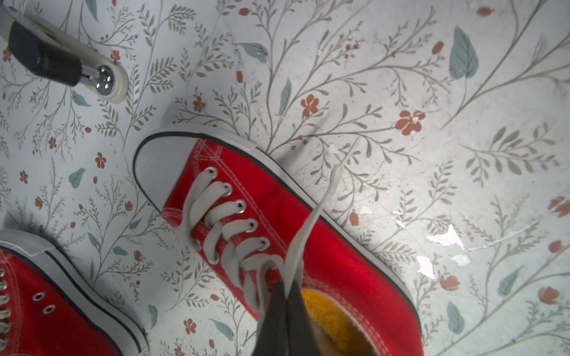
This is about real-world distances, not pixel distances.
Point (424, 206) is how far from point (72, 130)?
37.2 cm.
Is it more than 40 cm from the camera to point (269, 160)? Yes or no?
No.
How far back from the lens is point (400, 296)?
12.9 cm.
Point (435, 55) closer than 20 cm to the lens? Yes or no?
Yes.
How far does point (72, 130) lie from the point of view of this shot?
23.5 cm.
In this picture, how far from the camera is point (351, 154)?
15.8 cm.
